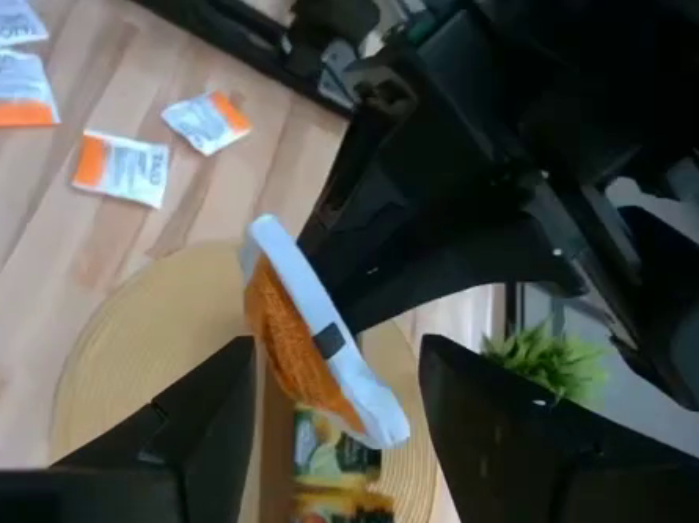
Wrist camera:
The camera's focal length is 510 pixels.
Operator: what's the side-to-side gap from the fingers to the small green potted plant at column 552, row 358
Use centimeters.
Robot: Maybe 22.0 cm to the right.
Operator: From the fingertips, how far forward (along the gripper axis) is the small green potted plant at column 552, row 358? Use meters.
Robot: 0.316 m more.
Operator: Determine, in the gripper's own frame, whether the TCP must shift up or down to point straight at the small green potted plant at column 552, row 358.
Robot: It's down.
